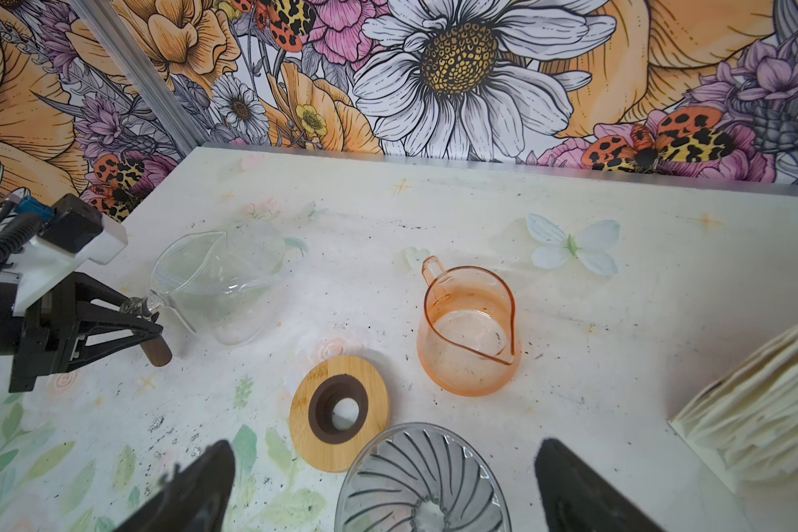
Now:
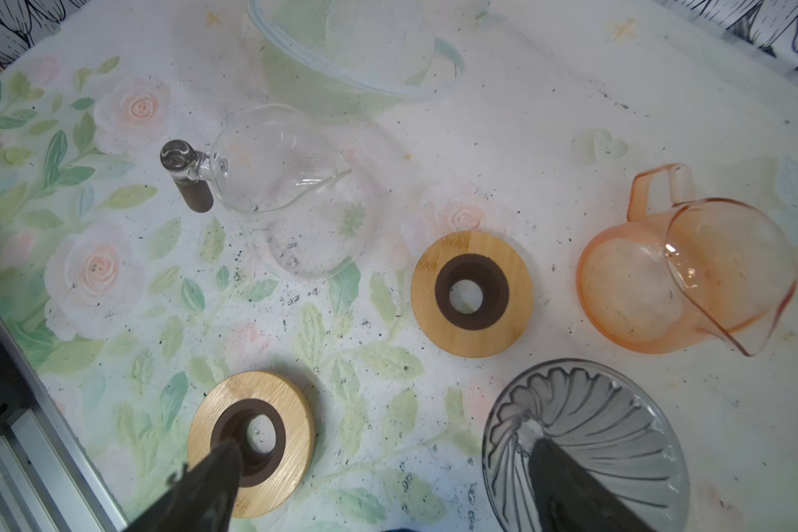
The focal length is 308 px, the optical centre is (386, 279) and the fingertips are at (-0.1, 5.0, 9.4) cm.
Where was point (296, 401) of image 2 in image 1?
out of view
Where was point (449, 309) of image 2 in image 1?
[332, 431]
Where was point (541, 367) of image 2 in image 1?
[367, 447]
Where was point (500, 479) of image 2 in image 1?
out of view
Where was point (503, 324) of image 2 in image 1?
[369, 423]
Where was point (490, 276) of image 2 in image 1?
[352, 388]
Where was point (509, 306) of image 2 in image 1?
[369, 406]
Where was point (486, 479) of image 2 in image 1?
out of view
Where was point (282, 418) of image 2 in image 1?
out of view
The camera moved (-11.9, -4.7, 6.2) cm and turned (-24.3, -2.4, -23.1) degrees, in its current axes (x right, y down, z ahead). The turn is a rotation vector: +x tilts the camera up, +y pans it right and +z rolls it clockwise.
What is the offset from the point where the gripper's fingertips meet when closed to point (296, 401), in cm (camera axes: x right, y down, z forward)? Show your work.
Same point in image 1: out of view, so can't triangulate
Depth ≈ 24.6 cm
Right of the camera ≈ -7.2 cm
Down from the camera ≈ 9.0 cm
From the fingertips = (right, down, depth) - fingertips = (-7.2, 9.0, 24.6) - (-0.1, 5.0, 9.4) = (-7.1, 4.0, 15.2) cm
Between the fingers? no
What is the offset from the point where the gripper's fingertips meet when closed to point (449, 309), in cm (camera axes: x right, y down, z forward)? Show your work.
Same point in image 1: (332, 431)
Lens distortion: small
Corrected for the turn = (332, 431) rotated by (24.3, 2.4, 23.1) degrees = (324, 265)
Parallax in x = 324 - 449 = -125 px
Pixels from centre = 324 - 386 = -62 px
Depth = (focal length · move right - pixels from centre · move ahead) / parallax = (308 · (-11.9) - (-62) · 6.2) / (-125) = (-3665.2 - (-384.4)) / (-125) = -3280.8 / (-125) = 26.2 cm
Right of the camera ≈ 5.4 cm
Down from the camera ≈ 2.3 cm
From the fingertips = (right, down, depth) - fingertips = (5.4, 2.3, 26.2) - (-0.1, 5.0, 9.4) = (5.5, -2.7, 16.8) cm
Between the fingers? no
